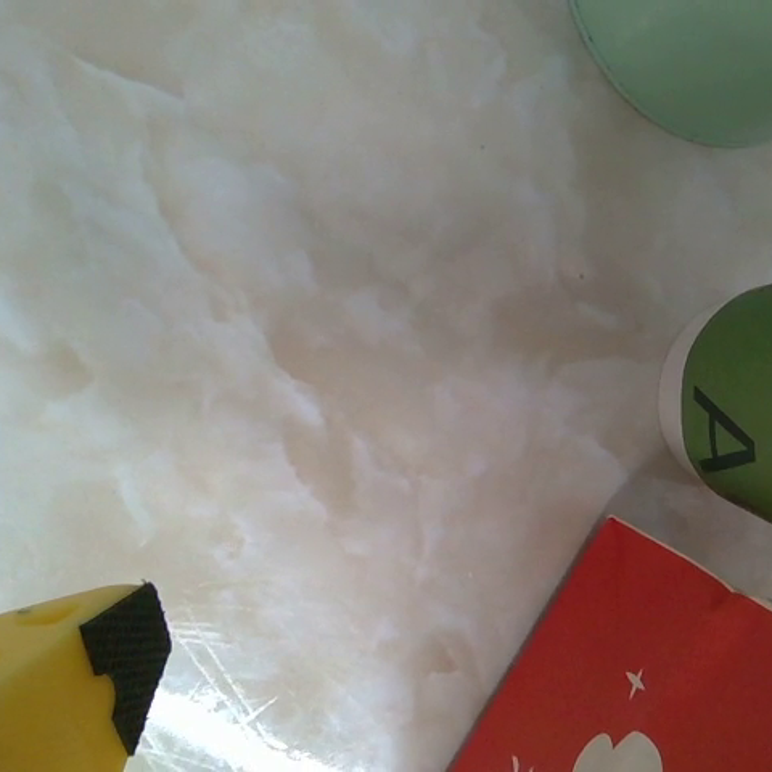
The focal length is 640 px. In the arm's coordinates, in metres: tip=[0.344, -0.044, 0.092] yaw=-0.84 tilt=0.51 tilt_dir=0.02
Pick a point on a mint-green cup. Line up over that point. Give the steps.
Mint-green cup: pixel (726, 73)
Going straight down, the gripper lands at: (373, 498)
Gap right in the picture ≈ 0.080 m
Gap up in the picture ≈ 0.107 m
Picture right, in the arm's axes = (cos(yaw), sin(yaw)) = (cos(-0.84), sin(-0.84)) = (0.667, -0.745)
Picture up, in the arm's axes = (-sin(yaw), cos(yaw)) = (0.745, 0.667)
Move = gap right × picture right + gap up × picture up = 0.080 × (0.667, -0.745) + 0.107 × (0.745, 0.667) = (0.133, 0.012) m
Target = tip + move = (0.344, -0.044) + (0.133, 0.012) = (0.477, -0.032) m
Distance to move = √(0.133² + 0.012²) = 0.134 m
Lined up before the move (within 0.02 m)? 0.134 ≥ 0.02, so no
